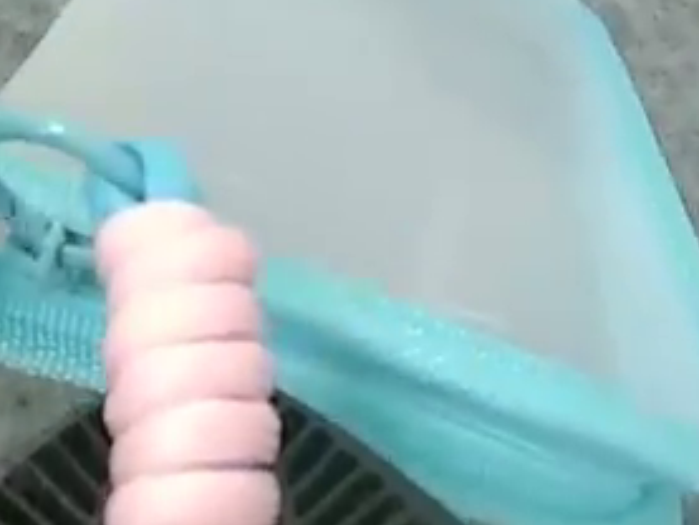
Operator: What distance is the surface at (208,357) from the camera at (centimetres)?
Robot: 11
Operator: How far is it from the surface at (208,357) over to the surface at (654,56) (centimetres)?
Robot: 27
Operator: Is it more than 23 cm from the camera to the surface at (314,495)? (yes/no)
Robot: No
